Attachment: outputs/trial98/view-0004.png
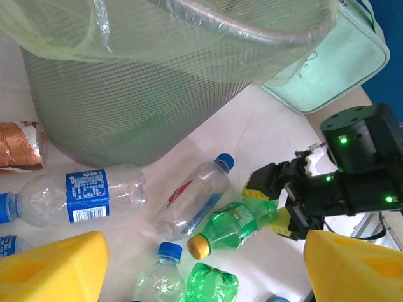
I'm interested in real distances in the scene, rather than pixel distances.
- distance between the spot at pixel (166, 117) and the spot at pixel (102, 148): 10.3 cm
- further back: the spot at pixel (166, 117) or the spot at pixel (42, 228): The spot at pixel (42, 228)
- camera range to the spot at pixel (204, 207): 34.5 cm
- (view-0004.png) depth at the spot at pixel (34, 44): 15.7 cm
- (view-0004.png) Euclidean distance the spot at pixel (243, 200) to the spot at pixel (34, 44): 32.0 cm
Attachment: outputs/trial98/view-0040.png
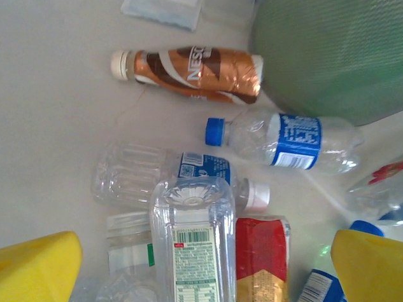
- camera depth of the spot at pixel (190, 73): 25.1 cm
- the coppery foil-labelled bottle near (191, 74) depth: 25.2 cm
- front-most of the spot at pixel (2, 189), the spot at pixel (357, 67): The spot at pixel (357, 67)
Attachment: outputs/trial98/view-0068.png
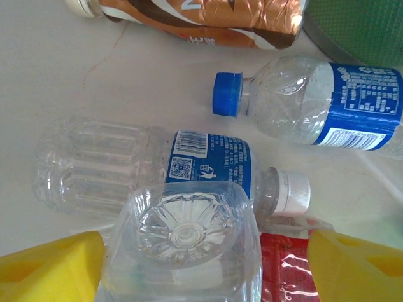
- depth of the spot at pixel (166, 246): 9.0 cm
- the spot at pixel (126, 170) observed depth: 13.2 cm
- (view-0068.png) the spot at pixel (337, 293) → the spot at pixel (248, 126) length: 13.9 cm
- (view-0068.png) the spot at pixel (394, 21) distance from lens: 14.8 cm
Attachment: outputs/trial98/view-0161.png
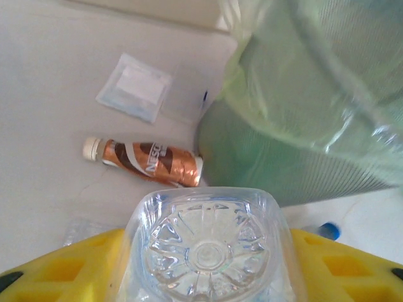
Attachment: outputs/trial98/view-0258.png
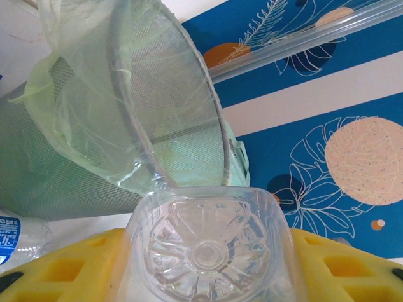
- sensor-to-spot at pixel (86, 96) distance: 20.1 cm
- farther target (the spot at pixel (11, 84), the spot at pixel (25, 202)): The spot at pixel (11, 84)
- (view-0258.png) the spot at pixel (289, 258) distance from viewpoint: 8.6 cm
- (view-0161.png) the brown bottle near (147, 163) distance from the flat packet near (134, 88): 15.8 cm
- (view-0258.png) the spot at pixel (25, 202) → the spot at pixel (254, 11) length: 63.2 cm
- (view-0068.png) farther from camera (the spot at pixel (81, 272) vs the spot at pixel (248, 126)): The spot at pixel (248, 126)
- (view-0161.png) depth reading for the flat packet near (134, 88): 42.2 cm
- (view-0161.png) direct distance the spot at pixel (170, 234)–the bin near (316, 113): 14.1 cm
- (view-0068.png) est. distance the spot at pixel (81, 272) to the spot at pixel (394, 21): 20.4 cm
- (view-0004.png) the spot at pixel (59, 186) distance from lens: 26.1 cm
